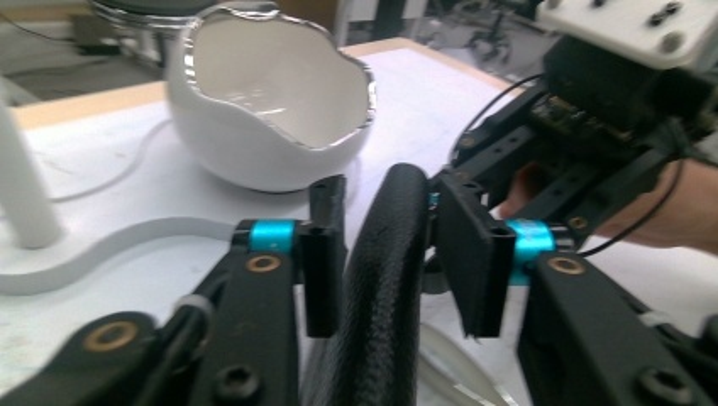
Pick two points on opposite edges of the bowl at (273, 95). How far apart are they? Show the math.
True size ~ 12.3 cm
Edges: (171, 54), (362, 145)
Size in pixels = sqrt((362 - 171)**2 + (145 - 54)**2) = 212 px
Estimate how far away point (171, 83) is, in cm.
20.7
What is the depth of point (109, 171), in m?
0.260
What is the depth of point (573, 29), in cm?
14.0
